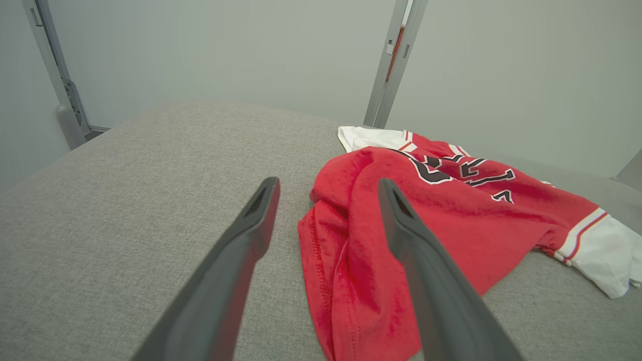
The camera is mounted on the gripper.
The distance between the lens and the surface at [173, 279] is 18 cm.
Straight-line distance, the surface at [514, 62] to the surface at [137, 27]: 110 cm.
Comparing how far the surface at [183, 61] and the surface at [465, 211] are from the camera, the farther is the surface at [183, 61].
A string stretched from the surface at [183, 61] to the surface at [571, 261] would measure 94 cm.
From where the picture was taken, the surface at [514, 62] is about 69 cm away.
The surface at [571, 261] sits 24 cm from the camera.
